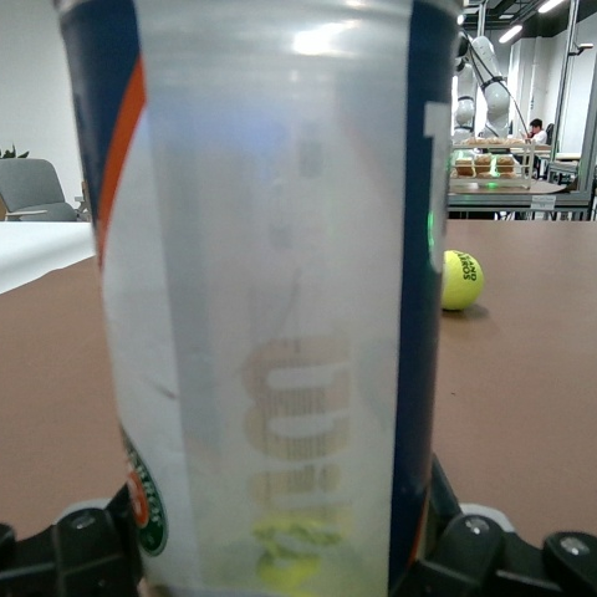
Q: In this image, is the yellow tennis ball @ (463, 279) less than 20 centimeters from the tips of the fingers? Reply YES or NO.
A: NO
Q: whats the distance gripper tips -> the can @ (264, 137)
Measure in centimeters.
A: 12.5
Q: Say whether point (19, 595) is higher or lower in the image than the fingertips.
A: lower
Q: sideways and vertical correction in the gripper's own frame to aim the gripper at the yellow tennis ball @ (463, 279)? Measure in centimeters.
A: right 15.6, up 5.8
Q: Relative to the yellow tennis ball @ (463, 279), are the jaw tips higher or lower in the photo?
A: lower
